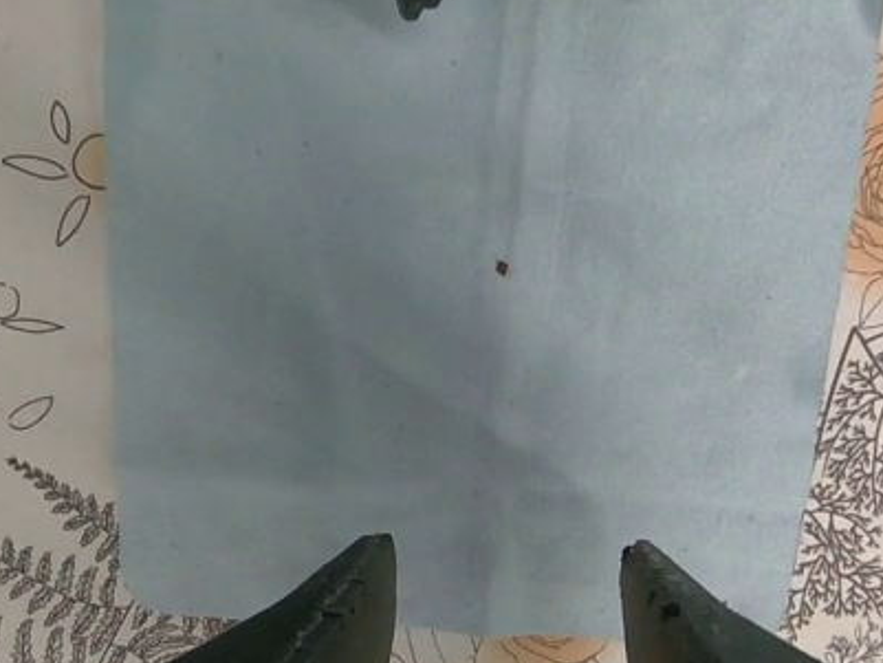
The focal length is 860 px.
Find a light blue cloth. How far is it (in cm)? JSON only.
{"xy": [333, 166], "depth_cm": 15.3}
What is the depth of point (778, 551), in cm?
17.3
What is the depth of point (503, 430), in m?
0.165
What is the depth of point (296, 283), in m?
0.158
